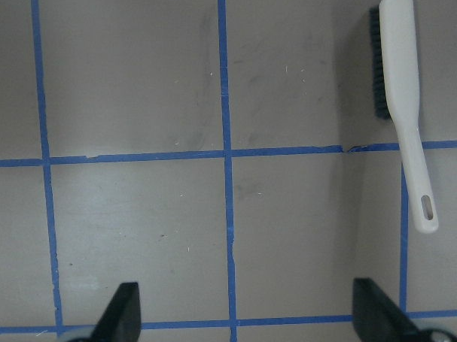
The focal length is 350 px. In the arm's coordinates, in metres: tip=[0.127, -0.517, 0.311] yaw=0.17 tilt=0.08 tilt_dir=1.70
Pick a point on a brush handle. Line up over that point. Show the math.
Brush handle: at (421, 195)
Spot straight below the gripper: (228, 199)
Offset right in the image ≈ 0.217 m
Offset up in the image ≈ 0.010 m
Image right, in the arm's axes = (cos(yaw), sin(yaw)) = (cos(0.17), sin(0.17)) = (0.986, 0.169)
Image up, in the arm's axes = (-sin(yaw), cos(yaw)) = (-0.169, 0.986)
Move = offset right × image right + offset up × image up = 0.217 × (0.986, 0.169) + 0.010 × (-0.169, 0.986) = (0.212, 0.047) m
Goal = tip + move = (0.127, -0.517) + (0.212, 0.047) = (0.339, -0.470) m
Length of the move = √(0.212² + 0.047²) = 0.217 m
Already lined up (within 0.02 m)? 0.217 ≥ 0.02, so no
